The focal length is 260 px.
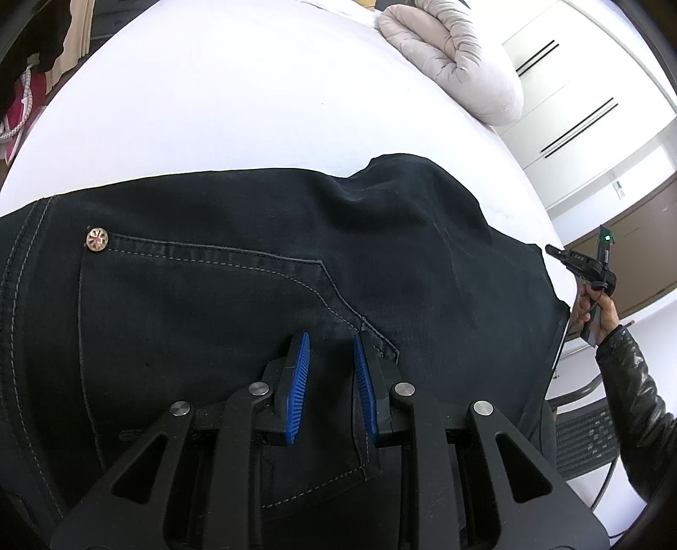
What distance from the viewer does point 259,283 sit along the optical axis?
111 millimetres

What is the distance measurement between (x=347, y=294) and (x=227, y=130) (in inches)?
6.86

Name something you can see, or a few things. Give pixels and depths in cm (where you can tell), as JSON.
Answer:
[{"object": "dark pants", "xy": [381, 236], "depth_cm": 15.4}, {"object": "white bed", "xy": [253, 93], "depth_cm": 22.6}, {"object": "rolled duvet", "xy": [457, 55]}]

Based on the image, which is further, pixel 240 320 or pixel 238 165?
pixel 238 165

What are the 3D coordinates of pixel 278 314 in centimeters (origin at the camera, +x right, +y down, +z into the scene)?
(-2.4, 1.9, 11.3)

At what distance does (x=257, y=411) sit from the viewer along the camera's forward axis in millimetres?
67

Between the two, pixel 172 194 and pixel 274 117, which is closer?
pixel 172 194

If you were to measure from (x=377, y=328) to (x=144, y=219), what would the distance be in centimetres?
12.8

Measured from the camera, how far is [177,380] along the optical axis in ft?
0.270

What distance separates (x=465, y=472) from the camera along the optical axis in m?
0.050

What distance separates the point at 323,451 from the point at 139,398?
0.083 m

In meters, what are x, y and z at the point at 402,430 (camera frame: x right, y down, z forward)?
(0.020, 0.044, 0.062)

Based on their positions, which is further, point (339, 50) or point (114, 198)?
point (339, 50)

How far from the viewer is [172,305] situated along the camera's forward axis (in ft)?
0.296

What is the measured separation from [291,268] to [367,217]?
2.31 inches

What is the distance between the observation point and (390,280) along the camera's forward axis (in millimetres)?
149

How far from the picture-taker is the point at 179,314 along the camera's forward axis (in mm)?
91

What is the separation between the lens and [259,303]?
109mm
